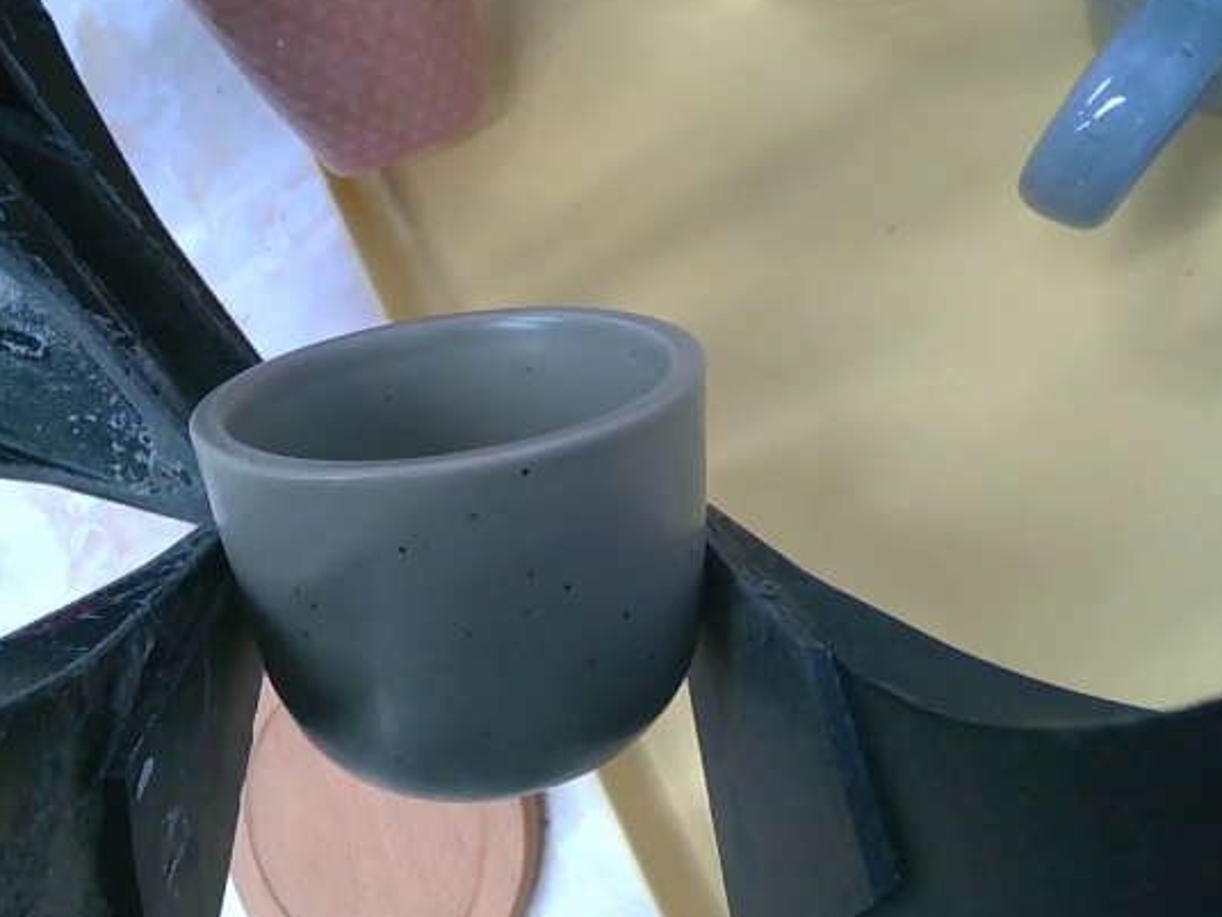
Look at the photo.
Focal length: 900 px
Query: Please work out how wide the grey cup @ x=459, y=500 is. I need it in millimeters. No need to be exact. Digits only.
Result: 54
Query: Report the depth value at the grey cup @ x=459, y=500. I need it in millimeters. No need to be exact. Digits only.
Result: 86
Query: So how far away from us is the yellow tray in this picture, in millimeters? No need to be exact. Digits only.
Result: 179
